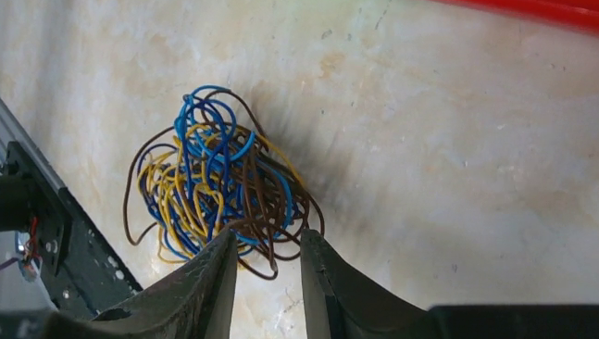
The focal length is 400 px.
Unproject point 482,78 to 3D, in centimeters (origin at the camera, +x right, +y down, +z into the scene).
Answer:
(6.7, -3.3, 14.9)

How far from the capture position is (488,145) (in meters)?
0.148

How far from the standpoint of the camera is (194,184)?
0.175 metres

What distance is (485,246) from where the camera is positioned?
0.489ft

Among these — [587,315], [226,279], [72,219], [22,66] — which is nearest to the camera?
[587,315]

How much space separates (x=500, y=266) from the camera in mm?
146

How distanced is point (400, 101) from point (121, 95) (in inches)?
9.49

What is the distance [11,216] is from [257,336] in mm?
337

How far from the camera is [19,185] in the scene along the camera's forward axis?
16.40 inches

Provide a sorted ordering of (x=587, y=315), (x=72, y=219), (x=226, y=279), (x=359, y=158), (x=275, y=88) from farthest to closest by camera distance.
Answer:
(x=72, y=219)
(x=275, y=88)
(x=359, y=158)
(x=226, y=279)
(x=587, y=315)

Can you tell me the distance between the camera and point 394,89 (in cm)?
17.1

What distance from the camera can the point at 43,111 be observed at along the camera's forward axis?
1.420 ft

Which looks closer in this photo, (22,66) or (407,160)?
(407,160)

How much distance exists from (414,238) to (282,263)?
0.248ft

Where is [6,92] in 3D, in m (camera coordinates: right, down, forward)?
(-0.397, -0.105, 0.520)

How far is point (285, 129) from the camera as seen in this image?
20.9 centimetres

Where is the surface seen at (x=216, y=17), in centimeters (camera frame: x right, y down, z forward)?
(-5.1, -9.2, 24.3)

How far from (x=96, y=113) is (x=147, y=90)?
0.287 feet

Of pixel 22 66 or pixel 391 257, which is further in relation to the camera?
pixel 22 66

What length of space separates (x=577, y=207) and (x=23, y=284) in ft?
1.878

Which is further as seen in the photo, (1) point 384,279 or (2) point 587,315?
(1) point 384,279

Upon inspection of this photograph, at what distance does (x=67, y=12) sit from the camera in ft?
1.270

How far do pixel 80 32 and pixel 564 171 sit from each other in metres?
0.396
